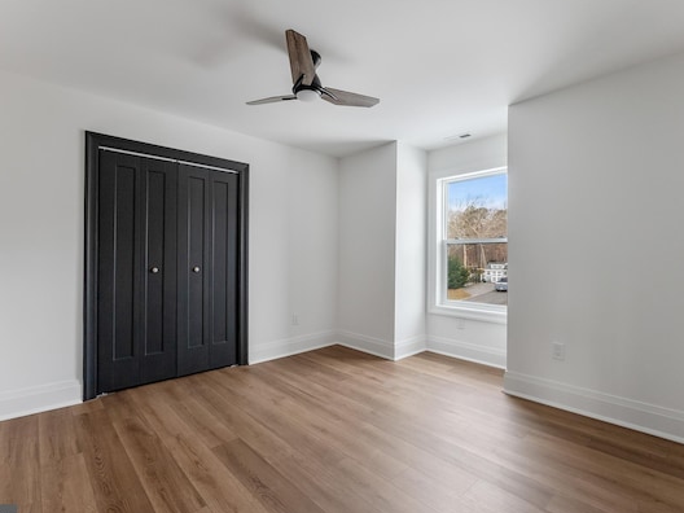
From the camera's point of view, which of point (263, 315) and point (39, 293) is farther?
point (263, 315)

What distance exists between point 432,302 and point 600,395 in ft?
6.64

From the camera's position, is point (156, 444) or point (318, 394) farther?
point (318, 394)

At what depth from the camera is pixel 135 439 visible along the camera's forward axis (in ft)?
7.22

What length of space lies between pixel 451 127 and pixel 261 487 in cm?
341

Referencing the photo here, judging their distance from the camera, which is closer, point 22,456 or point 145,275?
point 22,456

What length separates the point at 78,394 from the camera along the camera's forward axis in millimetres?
2746

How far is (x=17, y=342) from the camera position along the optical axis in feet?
8.36

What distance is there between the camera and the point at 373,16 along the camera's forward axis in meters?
1.94

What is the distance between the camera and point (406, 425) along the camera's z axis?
242 centimetres

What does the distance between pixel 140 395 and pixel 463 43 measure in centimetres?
352

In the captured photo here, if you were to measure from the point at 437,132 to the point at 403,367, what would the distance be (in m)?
2.50

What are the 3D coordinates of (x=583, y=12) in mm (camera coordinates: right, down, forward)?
(1291, -1303, 1877)

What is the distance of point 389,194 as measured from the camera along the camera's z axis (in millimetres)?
4044

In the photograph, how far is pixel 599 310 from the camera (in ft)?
8.33

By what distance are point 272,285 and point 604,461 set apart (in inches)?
125

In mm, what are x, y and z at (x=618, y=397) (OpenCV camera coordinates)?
(1918, 974, 2430)

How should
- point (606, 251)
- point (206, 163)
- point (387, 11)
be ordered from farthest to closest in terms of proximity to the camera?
point (206, 163) > point (606, 251) > point (387, 11)

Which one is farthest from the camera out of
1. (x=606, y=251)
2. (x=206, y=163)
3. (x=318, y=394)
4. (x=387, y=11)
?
(x=206, y=163)

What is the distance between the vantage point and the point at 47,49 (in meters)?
2.25

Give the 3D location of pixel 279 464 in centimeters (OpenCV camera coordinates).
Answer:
(-35, 116, 196)

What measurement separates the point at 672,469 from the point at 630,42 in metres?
2.47

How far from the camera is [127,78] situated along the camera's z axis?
2.60 m
